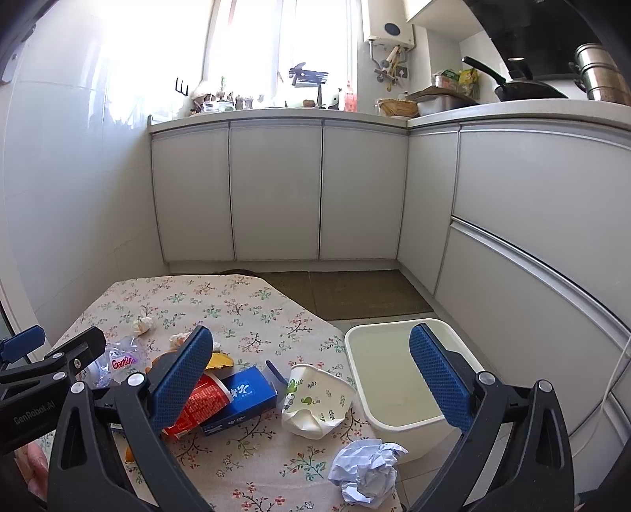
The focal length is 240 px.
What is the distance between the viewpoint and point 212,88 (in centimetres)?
132.0

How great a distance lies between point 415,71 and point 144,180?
179.4 cm

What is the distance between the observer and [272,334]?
42.2cm

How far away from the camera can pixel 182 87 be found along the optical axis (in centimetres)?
105.4

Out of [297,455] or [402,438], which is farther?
[402,438]

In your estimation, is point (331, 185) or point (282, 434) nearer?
point (282, 434)

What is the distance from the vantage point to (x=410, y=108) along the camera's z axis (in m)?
0.94

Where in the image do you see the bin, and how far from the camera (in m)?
[394,378], 0.495 m

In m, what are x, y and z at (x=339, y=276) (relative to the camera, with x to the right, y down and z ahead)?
(0.145, 0.078, 1.204)

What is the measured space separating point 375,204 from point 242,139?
2.226 feet

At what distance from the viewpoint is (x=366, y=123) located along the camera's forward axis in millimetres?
946

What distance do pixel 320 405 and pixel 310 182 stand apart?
0.94 metres

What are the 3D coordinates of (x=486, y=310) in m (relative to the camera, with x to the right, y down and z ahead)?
(0.507, 0.142, 0.559)

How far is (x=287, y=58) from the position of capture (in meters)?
1.30

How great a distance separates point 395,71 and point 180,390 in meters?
1.94

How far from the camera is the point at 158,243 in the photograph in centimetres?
106.5

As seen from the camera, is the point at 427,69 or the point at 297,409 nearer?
the point at 297,409

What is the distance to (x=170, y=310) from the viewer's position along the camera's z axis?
44.5cm
